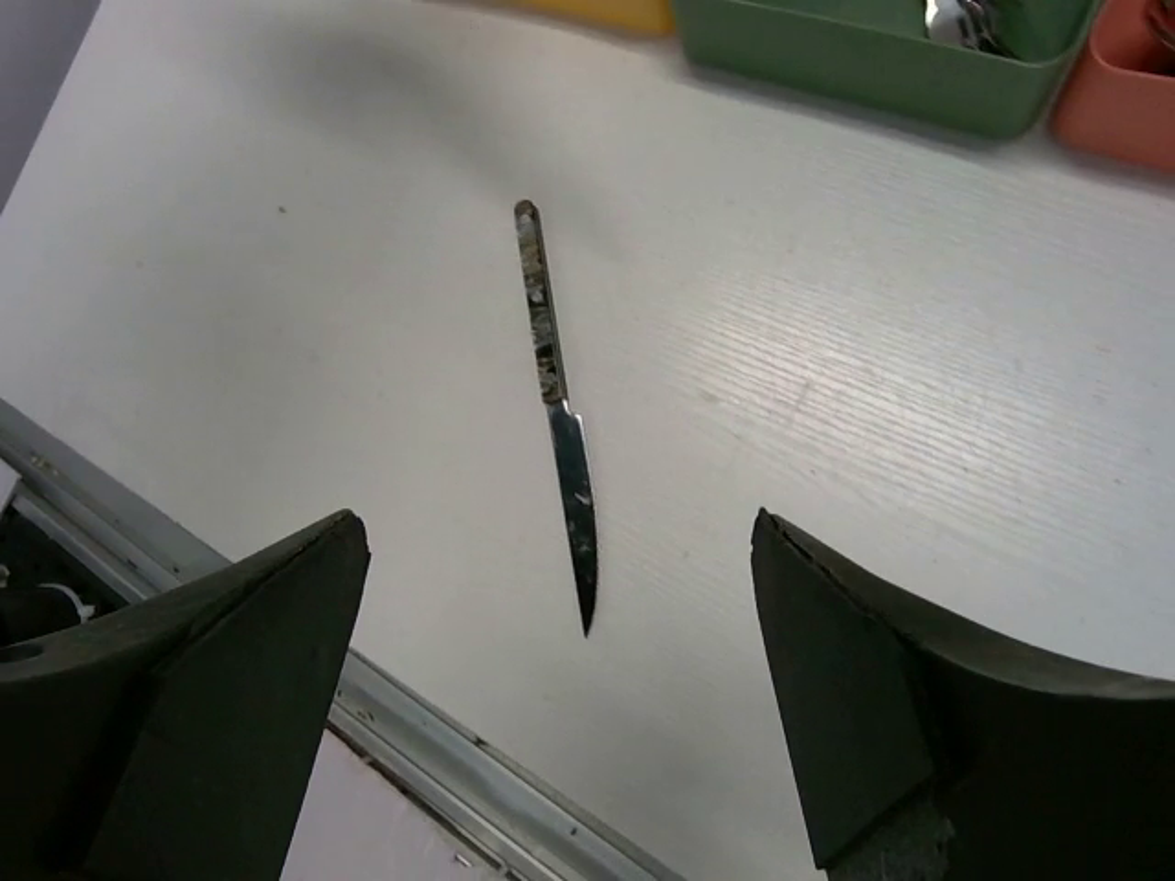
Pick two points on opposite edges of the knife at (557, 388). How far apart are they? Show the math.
Physical size ~ 22.2 cm
Endpoints: (524, 200), (596, 605)
Size in pixels = sqrt((596 - 524)**2 + (605 - 200)**2) = 411 px
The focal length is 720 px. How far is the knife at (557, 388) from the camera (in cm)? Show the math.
Distance = focal length * physical size / size in pixels = 720 * 22.2 / 411 = 38.9 cm
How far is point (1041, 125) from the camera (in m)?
0.33
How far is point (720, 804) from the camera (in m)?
0.33
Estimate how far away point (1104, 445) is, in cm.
30.2
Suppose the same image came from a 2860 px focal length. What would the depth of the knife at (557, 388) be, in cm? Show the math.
Distance = focal length * physical size / size in pixels = 2860 * 22.2 / 411 = 154.5 cm
